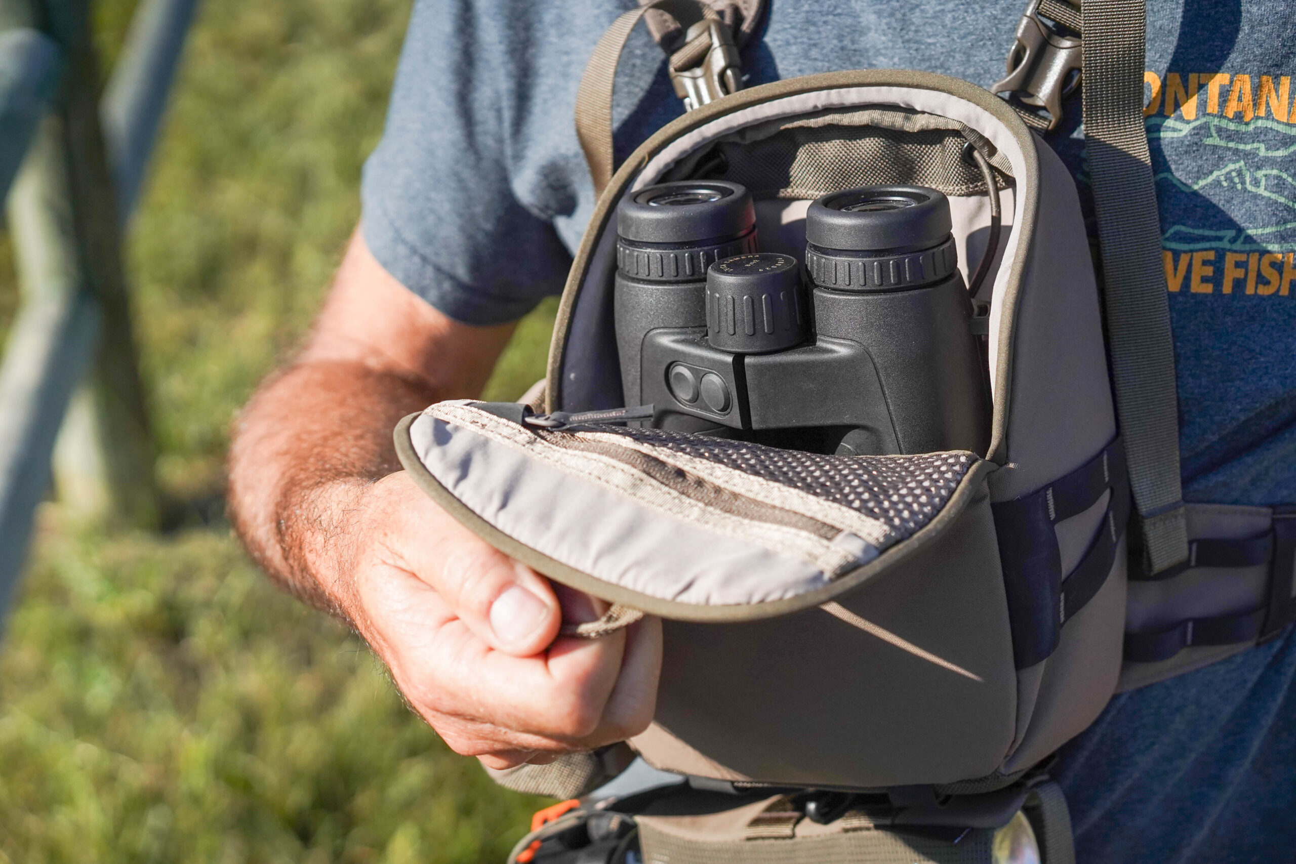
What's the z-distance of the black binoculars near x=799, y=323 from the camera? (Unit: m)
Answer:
0.617 meters
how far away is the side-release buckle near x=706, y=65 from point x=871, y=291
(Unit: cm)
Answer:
15.1 centimeters
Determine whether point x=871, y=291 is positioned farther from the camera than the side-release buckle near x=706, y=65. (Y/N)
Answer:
N
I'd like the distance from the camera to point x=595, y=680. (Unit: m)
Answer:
0.551 meters
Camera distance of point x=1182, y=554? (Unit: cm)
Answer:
67.6 centimeters
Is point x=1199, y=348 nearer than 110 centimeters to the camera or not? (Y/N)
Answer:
Y
